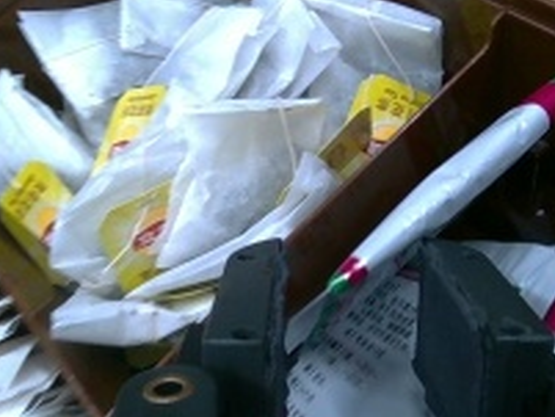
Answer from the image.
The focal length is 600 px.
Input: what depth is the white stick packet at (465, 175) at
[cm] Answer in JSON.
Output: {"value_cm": 10.1}
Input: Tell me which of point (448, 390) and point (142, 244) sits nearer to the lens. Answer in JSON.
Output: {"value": "point (448, 390)"}
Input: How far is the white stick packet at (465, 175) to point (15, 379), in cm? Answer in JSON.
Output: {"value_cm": 11.2}
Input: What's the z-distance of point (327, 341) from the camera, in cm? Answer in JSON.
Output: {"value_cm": 13.8}
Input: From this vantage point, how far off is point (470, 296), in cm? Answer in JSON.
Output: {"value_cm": 7.7}
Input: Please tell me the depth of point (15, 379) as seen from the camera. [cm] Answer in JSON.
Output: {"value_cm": 14.2}
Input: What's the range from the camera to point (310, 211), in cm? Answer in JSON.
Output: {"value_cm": 13.2}
